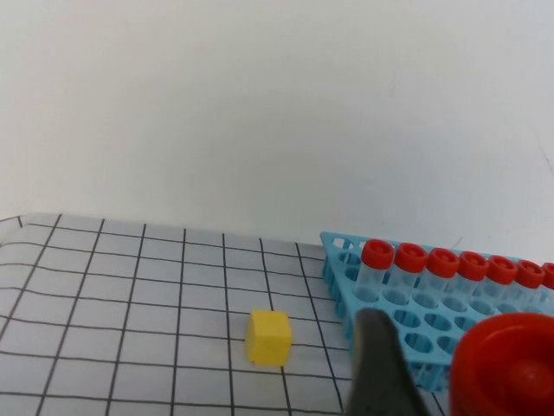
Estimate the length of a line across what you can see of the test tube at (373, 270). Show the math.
Real size: about 2.5 cm
Edges: (360, 266), (384, 274)
Size in the image = sqrt((384 - 360)^2 + (274 - 266)^2) = 25 px
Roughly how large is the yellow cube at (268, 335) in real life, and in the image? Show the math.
Real size: about 5.0 cm
Edges: (266, 364), (270, 311)
Size in the image = sqrt((270 - 266)^2 + (364 - 311)^2) = 53 px
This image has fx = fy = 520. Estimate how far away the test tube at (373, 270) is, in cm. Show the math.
Depth = focal length * real size / size in the image = 520 * 2.5 / 25 = 52.0 cm
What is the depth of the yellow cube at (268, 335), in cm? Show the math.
Depth = focal length * real size / size in the image = 520 * 5.0 / 53 = 49.1 cm
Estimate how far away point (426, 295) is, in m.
0.548
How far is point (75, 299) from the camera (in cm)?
52.5
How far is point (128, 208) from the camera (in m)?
0.661
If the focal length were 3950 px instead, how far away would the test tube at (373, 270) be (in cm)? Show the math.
Depth = focal length * real size / size in the image = 3950 * 2.5 / 25 = 395.0 cm
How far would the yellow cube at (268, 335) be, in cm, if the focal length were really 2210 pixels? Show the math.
Depth = focal length * real size / size in the image = 2210 * 5.0 / 53 = 208.5 cm
